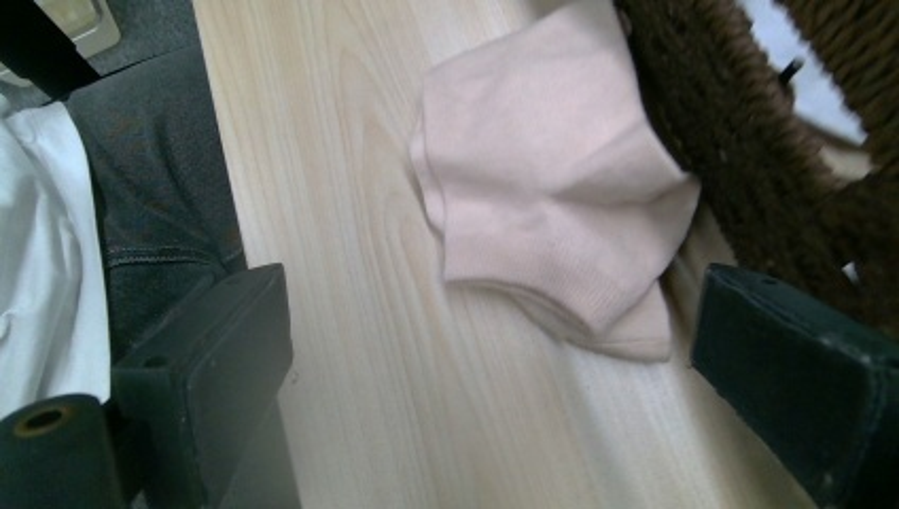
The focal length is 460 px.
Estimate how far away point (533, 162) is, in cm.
16.4
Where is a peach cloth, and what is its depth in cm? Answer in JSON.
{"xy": [560, 194], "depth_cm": 16.1}
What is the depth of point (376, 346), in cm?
18.7
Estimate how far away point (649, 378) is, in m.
0.170
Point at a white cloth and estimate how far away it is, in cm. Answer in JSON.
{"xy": [54, 323], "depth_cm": 24.4}
